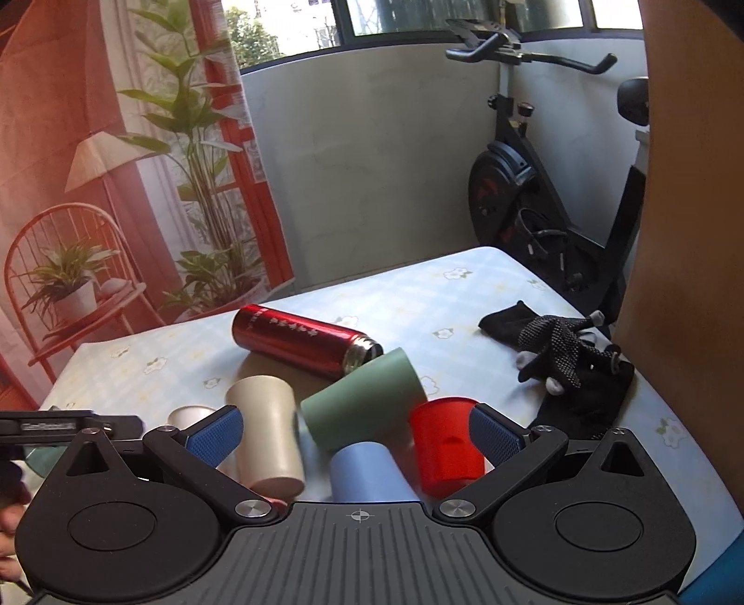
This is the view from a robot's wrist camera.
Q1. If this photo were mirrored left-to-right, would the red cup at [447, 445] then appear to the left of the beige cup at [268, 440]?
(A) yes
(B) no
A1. A

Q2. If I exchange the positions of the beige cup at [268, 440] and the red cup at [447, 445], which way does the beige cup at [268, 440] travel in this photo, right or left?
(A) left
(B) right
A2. B

